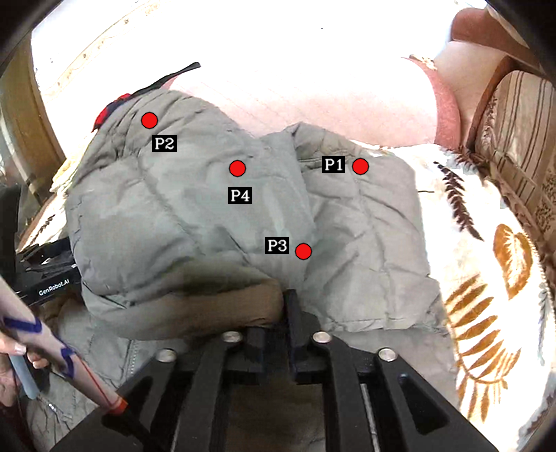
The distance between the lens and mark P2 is sixteen centimetres.
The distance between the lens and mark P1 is twenty centimetres.
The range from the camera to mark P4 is fourteen centimetres.
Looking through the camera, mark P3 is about fourteen centimetres away.
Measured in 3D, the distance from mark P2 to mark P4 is twelve centimetres.
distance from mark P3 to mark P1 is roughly thirteen centimetres
